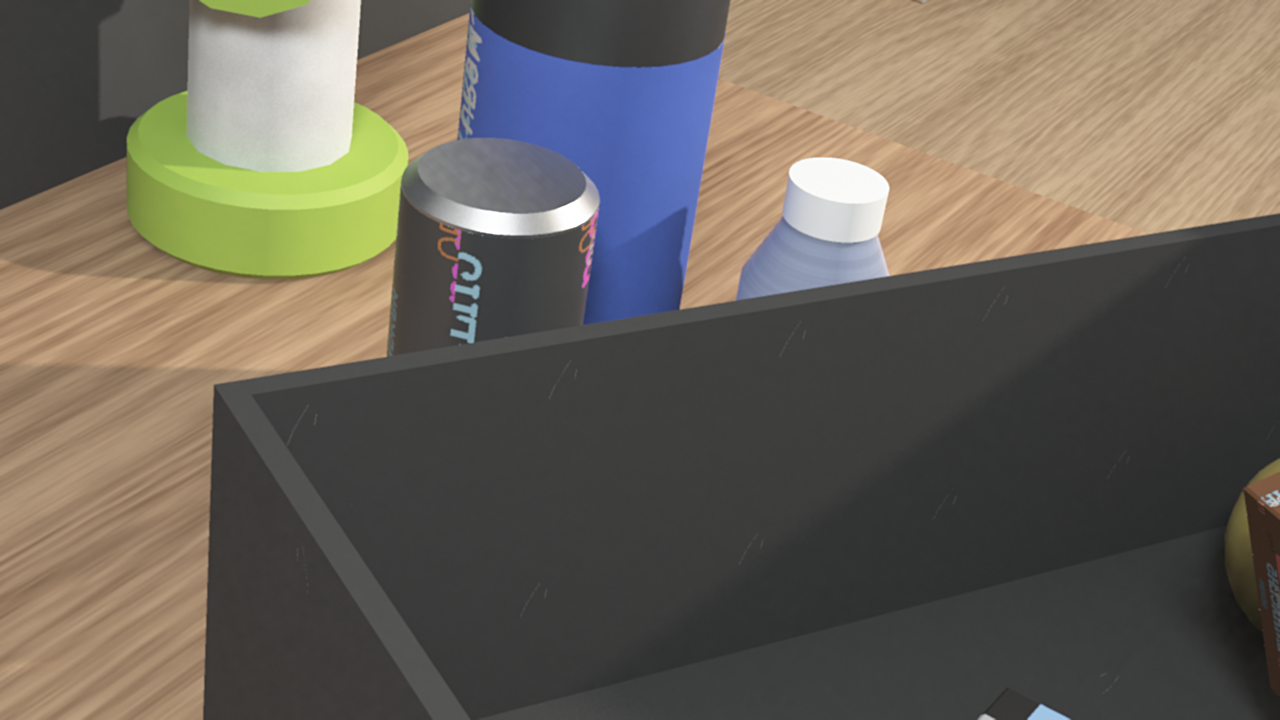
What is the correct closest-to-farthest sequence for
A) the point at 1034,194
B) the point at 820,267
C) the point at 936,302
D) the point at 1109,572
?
the point at 936,302, the point at 820,267, the point at 1109,572, the point at 1034,194

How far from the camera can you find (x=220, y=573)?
0.48m

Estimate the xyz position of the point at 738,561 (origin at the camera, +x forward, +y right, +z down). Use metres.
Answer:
(0.573, 0.028, 0.056)

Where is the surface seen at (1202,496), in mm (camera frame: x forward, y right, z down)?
(671, 184, 45)

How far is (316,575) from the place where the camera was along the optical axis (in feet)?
1.38

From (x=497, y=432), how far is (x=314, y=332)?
0.763 feet

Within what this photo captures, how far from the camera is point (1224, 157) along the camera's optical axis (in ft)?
10.31

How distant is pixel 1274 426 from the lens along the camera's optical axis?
0.67 metres

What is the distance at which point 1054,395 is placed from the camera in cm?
60.5

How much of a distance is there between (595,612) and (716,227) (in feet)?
1.01

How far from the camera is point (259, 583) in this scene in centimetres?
45.5

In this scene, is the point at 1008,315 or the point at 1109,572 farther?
the point at 1109,572

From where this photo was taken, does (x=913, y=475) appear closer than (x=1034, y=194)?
Yes

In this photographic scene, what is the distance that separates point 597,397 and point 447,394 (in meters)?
0.04

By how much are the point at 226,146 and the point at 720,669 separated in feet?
0.94

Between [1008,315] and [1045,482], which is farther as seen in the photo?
[1045,482]

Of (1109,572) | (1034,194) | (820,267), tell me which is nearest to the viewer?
(820,267)

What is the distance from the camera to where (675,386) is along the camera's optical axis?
52.6 cm

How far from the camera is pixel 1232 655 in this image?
2.048 ft

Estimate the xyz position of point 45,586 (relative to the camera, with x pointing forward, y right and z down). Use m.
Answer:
(0.582, -0.169, 0.064)

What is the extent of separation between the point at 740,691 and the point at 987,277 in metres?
0.14

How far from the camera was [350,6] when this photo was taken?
2.404ft

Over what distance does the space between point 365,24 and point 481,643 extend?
0.46 m
